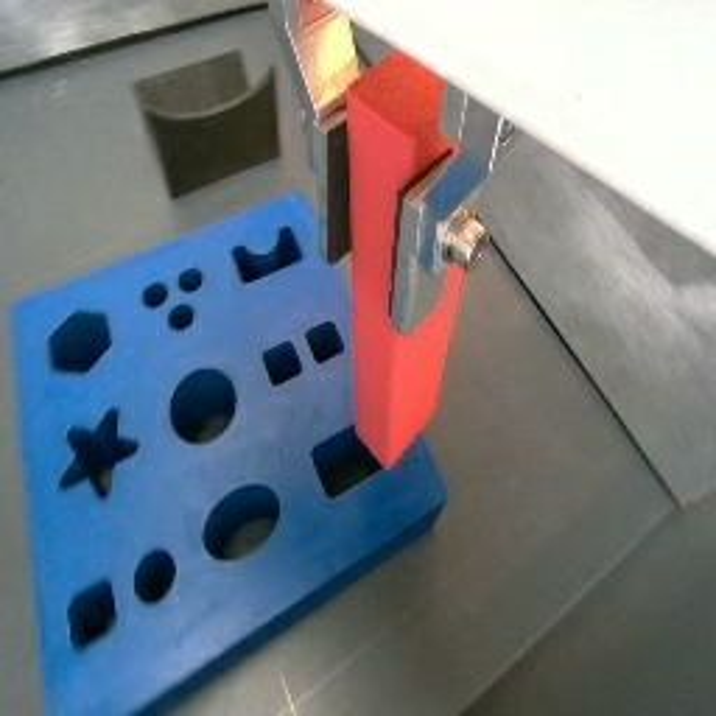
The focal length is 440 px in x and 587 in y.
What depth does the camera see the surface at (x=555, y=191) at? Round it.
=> roughly 16 in
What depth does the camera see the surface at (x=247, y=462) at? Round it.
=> roughly 11 in
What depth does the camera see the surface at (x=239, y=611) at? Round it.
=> roughly 9 in
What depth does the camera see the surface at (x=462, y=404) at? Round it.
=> roughly 14 in
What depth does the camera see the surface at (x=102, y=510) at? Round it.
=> roughly 10 in
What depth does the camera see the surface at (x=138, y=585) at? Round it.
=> roughly 10 in
